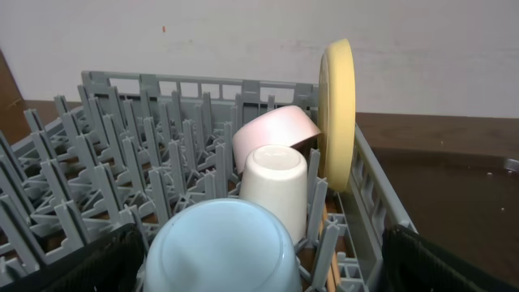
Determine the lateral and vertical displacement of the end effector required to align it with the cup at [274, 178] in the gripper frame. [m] Go 0.012 meters to the right and 0.053 meters down.
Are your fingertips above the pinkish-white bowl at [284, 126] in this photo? No.
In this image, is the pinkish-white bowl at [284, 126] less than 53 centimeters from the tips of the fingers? Yes.
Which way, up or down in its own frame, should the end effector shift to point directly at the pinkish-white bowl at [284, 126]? Shift down.
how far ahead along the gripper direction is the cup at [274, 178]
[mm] About 123 millimeters.
